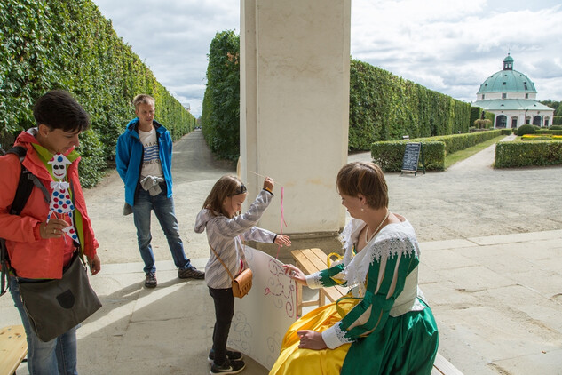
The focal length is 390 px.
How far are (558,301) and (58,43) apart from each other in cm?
904

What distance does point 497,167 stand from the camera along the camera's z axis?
15.2 meters

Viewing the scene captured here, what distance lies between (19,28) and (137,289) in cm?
492

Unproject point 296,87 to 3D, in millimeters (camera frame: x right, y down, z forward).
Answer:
(161, -1008, 3953)

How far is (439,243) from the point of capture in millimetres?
5539

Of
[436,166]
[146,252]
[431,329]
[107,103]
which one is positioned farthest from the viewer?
[436,166]

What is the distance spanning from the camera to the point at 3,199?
70.8 inches

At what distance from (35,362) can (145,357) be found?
99cm

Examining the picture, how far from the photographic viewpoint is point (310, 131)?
13.2 feet

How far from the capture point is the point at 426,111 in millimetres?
27625

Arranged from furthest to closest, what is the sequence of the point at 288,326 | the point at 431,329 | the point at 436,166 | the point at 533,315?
the point at 436,166 > the point at 533,315 > the point at 288,326 > the point at 431,329

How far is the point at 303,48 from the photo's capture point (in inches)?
154

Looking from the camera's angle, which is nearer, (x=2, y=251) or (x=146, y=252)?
(x=2, y=251)

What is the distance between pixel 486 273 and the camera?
14.6 feet

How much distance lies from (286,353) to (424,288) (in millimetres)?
2689

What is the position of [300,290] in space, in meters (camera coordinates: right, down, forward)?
(0.12, 0.62, 2.38)

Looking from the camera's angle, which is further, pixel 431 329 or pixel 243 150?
pixel 243 150

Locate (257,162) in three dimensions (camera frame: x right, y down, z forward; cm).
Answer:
(-24, -26, 404)

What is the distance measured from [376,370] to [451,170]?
14623 mm

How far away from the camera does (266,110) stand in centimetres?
393

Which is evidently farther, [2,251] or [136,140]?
[136,140]

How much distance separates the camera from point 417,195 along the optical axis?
9.73 m

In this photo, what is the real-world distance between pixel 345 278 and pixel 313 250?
169 cm
